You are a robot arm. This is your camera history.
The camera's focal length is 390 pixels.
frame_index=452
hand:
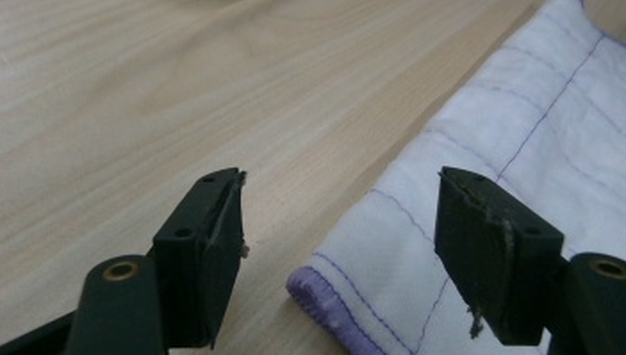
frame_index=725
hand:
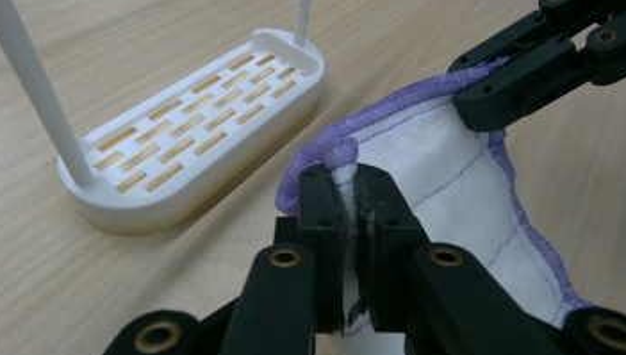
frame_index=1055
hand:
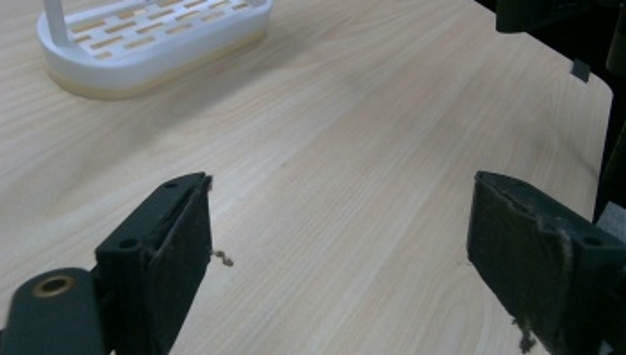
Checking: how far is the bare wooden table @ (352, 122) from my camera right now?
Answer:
The bare wooden table @ (352, 122) sits about 10.8 in away.
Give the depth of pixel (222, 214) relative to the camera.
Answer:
7.8 in, roughly.
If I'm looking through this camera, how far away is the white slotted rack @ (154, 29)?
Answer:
The depth is 9.9 in.
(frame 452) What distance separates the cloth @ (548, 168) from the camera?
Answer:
Depth: 6.6 in.
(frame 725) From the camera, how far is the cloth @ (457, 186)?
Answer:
The depth is 5.6 in.
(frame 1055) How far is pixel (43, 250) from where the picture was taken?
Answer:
Roughly 6.4 in from the viewpoint.
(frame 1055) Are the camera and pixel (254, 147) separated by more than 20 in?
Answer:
No.
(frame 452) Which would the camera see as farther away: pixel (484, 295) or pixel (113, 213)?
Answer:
Pixel (113, 213) lies farther out.
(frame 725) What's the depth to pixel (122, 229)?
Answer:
Pixel (122, 229) sits about 7.0 in away.
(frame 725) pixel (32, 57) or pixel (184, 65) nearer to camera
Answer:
Pixel (32, 57).
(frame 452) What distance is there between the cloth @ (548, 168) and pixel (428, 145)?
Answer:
About 2.3 in.
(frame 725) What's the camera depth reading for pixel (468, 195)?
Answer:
It's roughly 5.7 in from the lens.
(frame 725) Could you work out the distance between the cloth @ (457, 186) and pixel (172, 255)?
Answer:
About 5.1 in apart.
